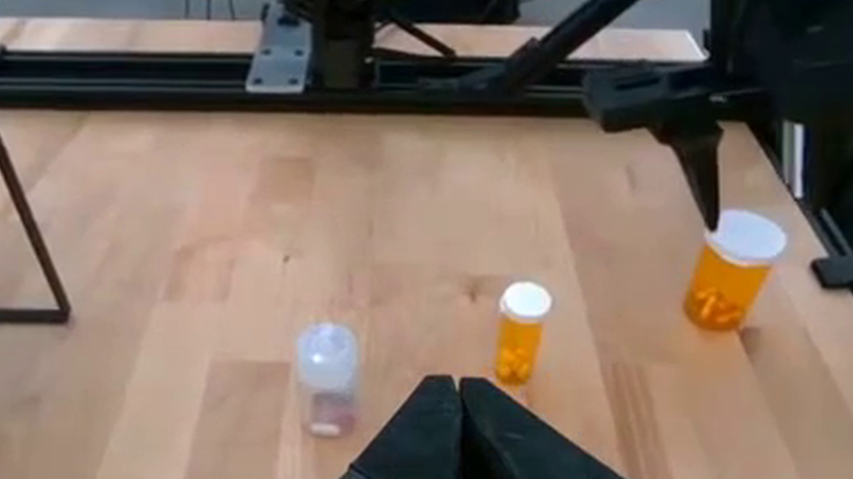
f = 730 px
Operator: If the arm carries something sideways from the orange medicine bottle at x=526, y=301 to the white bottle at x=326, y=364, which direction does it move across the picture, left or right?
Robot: left
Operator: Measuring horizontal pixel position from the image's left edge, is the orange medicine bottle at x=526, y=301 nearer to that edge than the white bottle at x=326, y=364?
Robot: no
